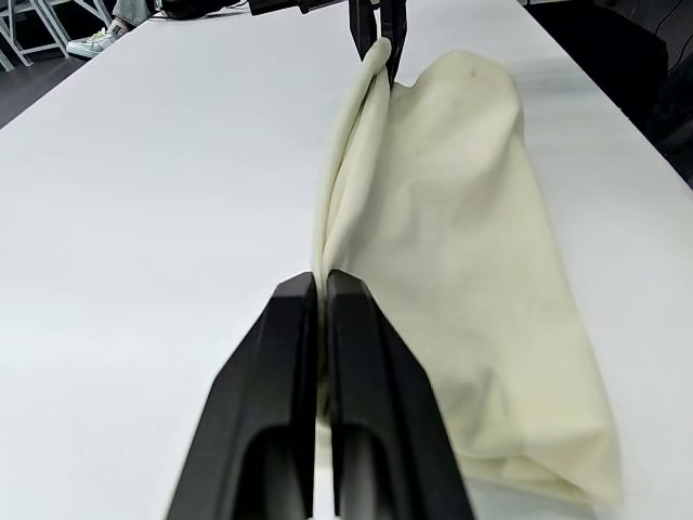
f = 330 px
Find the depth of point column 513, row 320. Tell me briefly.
Roughly 15.2 centimetres from the viewpoint.
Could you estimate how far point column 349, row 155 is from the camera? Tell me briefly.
About 11.0 centimetres from the camera.
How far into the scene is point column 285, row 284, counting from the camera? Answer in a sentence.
Its depth is about 8.3 centimetres.
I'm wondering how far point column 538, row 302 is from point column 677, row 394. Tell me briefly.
~6.6 centimetres
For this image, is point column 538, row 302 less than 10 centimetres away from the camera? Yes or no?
no
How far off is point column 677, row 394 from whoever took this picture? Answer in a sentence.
Its depth is about 14.0 centimetres.
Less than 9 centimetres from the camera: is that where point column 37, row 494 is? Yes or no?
no
